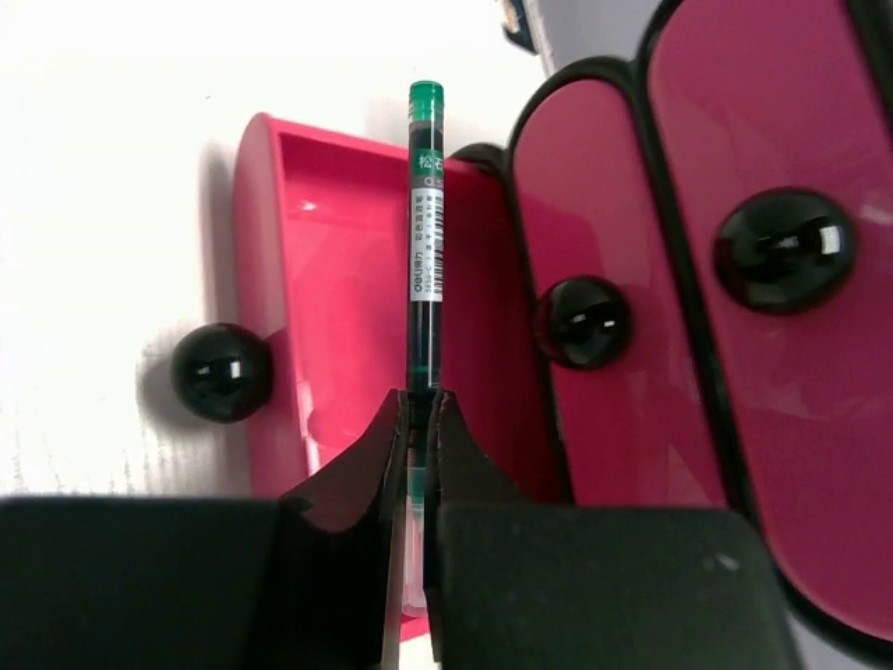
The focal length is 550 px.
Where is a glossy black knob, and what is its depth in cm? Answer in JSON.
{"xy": [583, 317], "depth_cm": 16.6}
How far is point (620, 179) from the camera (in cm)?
18.0
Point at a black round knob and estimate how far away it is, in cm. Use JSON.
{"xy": [221, 363], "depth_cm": 15.5}
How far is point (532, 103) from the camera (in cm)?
21.2
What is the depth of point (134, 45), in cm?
19.9
